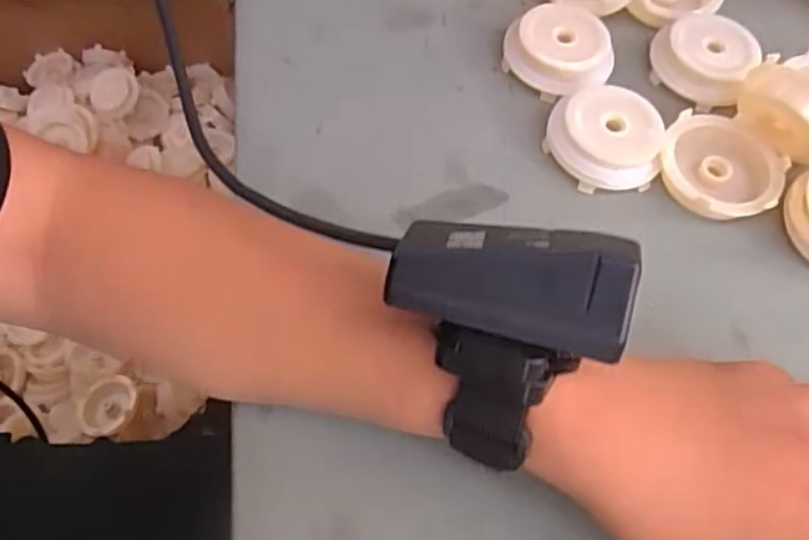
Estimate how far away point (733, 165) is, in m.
0.35
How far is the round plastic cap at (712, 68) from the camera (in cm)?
39.4
